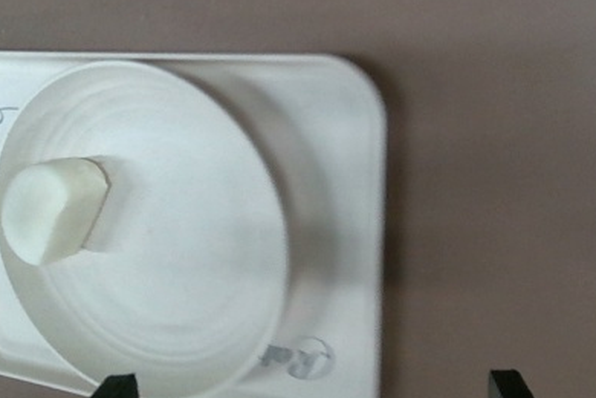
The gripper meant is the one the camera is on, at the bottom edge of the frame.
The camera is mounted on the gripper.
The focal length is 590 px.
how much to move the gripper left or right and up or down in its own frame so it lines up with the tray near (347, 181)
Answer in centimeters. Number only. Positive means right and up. [0.9, 3.5]
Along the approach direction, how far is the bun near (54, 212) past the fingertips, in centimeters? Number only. 17.6
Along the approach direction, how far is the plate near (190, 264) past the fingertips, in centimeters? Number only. 18.5
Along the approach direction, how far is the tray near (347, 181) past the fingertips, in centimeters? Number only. 14.9
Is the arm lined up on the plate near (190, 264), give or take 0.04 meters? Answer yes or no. no
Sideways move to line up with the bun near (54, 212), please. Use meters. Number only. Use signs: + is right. -0.158
